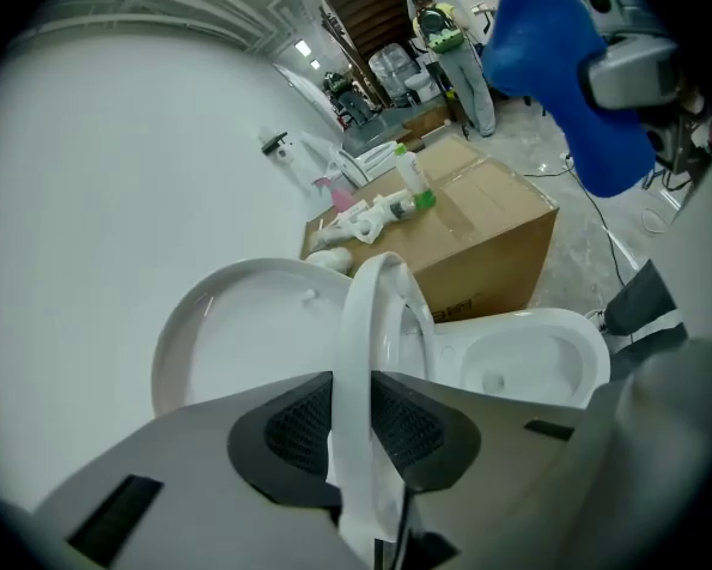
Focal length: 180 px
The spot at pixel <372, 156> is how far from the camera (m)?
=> 1.544 m
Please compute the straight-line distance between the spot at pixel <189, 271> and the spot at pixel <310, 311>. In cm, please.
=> 42.0 cm
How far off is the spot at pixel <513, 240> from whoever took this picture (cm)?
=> 34.0 cm
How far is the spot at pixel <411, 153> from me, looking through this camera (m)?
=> 0.404 m
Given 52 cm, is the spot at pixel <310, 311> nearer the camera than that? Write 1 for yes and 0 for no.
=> 1
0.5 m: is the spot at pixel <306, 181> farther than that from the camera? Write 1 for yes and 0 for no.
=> 1
